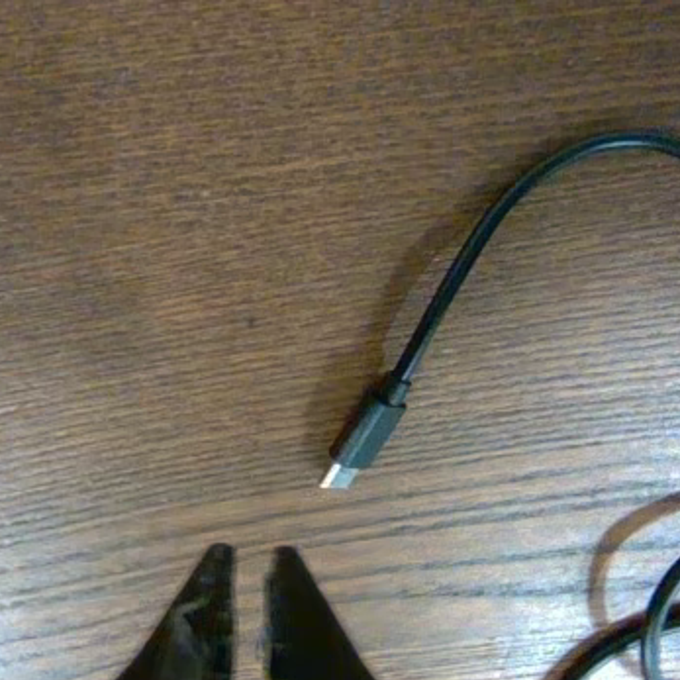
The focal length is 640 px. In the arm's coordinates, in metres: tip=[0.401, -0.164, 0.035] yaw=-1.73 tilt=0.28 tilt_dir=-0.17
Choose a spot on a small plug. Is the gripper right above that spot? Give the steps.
Small plug: at (367, 432)
Where the gripper would land: (261, 476)
Offset right in the picture ≈ 0.021 m
Offset up in the picture ≈ 0.012 m
Picture right, in the arm's axes = (cos(yaw), sin(yaw)) = (cos(-1.73), sin(-1.73)) = (-0.159, -0.987)
Picture up, in the arm's axes = (-sin(yaw), cos(yaw)) = (0.987, -0.159)
Move = offset right * picture right + offset up * picture up = 0.021 * (-0.159, -0.987) + 0.012 * (0.987, -0.159) = (0.009, -0.023) m
Goal = tip + move = (0.401, -0.164) + (0.009, -0.023) = (0.410, -0.187) m
Length of the move = sqrt(0.009^2 + (-0.023)^2) = 0.025 m
Lined up (within 0.02 m)? 0.025 >= 0.02, so no
